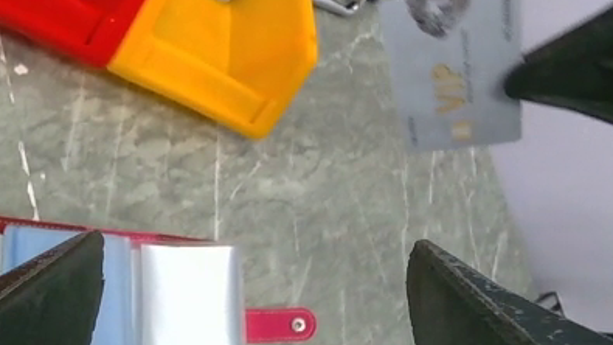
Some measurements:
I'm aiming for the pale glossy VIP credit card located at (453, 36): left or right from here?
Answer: right
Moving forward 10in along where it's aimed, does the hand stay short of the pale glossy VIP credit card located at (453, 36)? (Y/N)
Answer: N
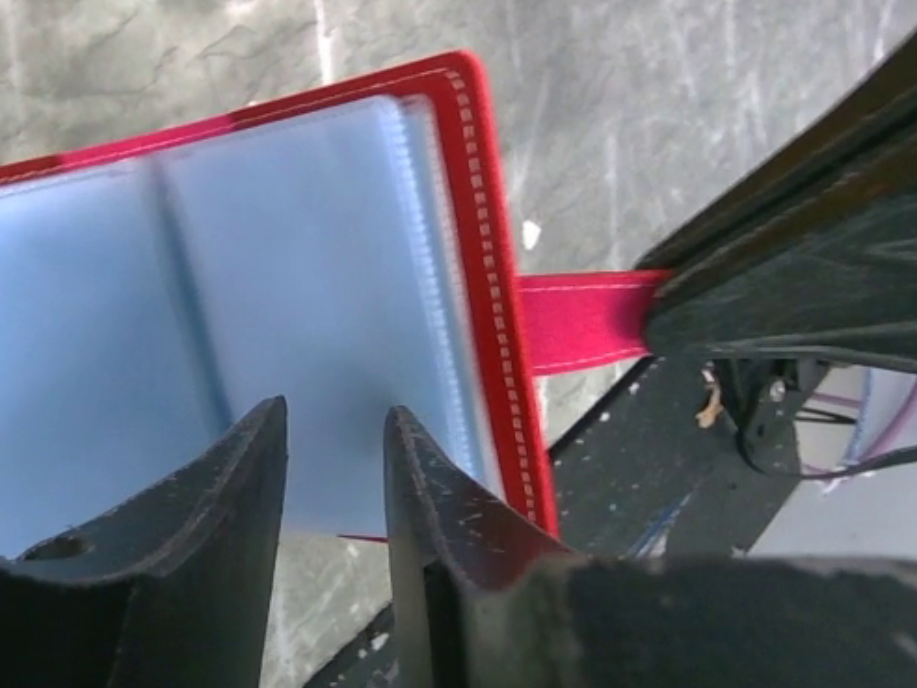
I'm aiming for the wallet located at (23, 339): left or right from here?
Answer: left
